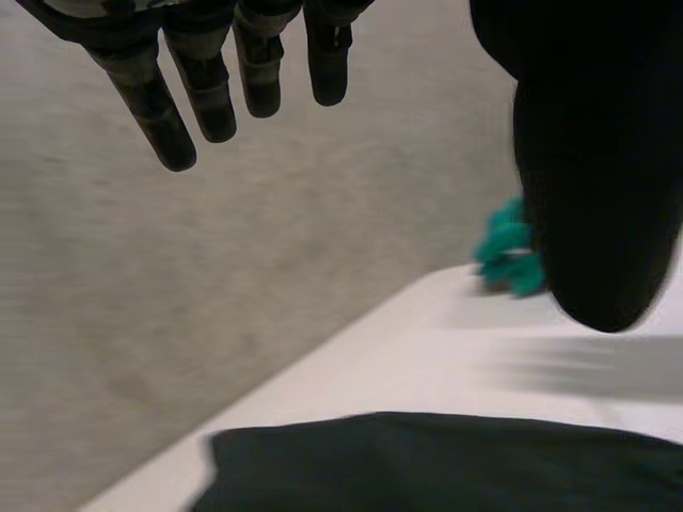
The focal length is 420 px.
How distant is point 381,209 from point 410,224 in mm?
84

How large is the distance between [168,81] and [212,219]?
230 mm

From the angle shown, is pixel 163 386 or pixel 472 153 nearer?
pixel 163 386

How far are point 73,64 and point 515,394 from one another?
2.294ft

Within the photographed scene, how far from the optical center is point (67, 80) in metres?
0.583

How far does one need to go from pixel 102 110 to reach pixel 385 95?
0.585 meters

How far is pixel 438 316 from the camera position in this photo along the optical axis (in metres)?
0.616

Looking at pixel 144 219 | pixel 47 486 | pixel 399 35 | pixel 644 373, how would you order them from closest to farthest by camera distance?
pixel 644 373
pixel 47 486
pixel 144 219
pixel 399 35

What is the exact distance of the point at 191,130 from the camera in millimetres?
676

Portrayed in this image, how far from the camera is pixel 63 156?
0.566 m

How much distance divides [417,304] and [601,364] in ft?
1.307

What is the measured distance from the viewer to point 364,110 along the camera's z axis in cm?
90.2

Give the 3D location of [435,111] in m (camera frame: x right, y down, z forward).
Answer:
(0.233, -0.369, 1.041)

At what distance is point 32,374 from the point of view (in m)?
0.511

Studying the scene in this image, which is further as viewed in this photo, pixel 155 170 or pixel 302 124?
pixel 302 124

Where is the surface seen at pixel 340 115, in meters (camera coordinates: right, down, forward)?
(-0.003, -0.296, 0.861)

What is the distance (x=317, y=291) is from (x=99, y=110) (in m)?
0.442

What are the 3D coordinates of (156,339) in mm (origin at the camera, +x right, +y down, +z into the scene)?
(-267, 115, 598)

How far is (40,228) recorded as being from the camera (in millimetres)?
538

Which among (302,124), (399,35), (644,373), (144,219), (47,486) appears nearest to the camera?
(644,373)

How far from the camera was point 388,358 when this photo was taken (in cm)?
54.5

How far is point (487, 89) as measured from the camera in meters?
1.190

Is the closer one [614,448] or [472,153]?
[614,448]
